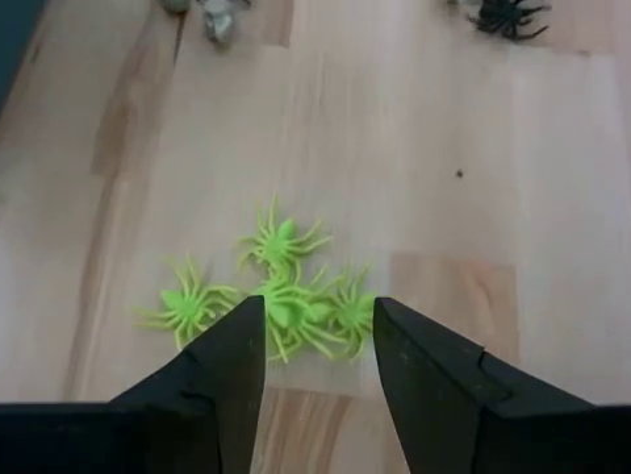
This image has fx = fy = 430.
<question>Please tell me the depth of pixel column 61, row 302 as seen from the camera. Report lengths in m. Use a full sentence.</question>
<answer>The distance between the lens and pixel column 61, row 302 is 0.133 metres.</answer>
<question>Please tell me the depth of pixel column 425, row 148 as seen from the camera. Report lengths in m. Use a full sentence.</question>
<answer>The distance between the lens and pixel column 425, row 148 is 0.161 metres.</answer>
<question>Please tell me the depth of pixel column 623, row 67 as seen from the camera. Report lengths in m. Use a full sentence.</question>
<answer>The distance between the lens and pixel column 623, row 67 is 0.178 metres.</answer>
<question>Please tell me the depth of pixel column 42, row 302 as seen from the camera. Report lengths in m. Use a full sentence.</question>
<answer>The distance between the lens and pixel column 42, row 302 is 0.133 metres.</answer>
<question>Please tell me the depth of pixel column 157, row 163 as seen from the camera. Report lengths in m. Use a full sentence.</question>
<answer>The distance between the lens and pixel column 157, row 163 is 0.150 metres.</answer>
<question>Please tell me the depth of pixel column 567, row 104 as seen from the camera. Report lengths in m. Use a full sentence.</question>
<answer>The distance between the lens and pixel column 567, row 104 is 0.171 metres.</answer>
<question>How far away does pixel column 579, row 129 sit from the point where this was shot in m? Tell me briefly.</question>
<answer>The scene depth at pixel column 579, row 129 is 0.168 metres.</answer>
